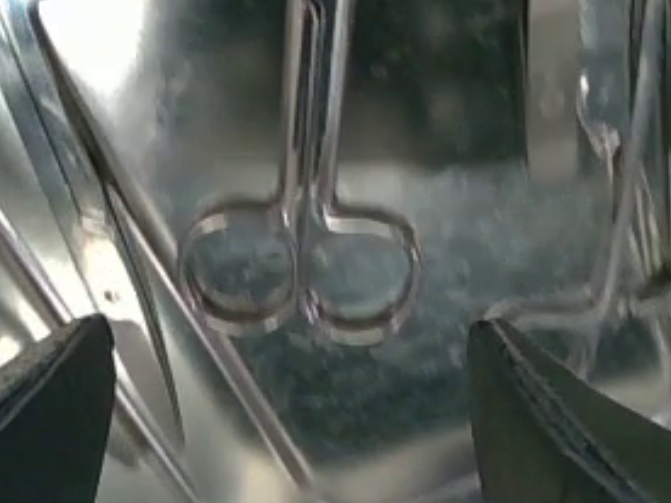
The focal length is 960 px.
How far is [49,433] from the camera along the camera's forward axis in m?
0.12

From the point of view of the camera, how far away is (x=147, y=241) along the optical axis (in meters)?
0.19

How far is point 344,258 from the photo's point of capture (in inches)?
7.76

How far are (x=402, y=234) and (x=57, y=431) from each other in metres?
0.09

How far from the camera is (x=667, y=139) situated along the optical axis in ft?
0.60

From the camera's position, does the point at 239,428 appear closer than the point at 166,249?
No

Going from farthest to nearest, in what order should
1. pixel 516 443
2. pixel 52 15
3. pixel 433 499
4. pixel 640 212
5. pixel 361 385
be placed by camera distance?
pixel 433 499
pixel 361 385
pixel 640 212
pixel 52 15
pixel 516 443

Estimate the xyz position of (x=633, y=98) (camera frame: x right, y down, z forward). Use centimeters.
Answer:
(5.6, -2.9, 17.8)

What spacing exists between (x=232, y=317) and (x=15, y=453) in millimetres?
103

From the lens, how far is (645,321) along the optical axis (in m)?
0.21

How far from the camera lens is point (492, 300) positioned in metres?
0.20

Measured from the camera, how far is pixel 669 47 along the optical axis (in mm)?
172

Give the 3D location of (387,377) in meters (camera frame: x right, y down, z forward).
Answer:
(0.012, 0.028, 0.215)

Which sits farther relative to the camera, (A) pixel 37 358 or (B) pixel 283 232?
(B) pixel 283 232

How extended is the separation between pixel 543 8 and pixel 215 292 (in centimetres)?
8.7

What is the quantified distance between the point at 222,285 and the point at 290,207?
2.4cm

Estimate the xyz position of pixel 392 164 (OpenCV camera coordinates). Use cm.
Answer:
(1.1, -1.7, 18.5)

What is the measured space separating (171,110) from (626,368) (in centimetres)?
11.6

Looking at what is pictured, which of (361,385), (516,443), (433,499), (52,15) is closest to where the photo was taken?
(516,443)

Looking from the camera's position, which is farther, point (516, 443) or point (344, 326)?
point (344, 326)

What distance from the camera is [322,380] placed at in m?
0.21

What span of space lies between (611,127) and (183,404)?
110 millimetres

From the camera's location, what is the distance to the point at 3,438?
0.10m
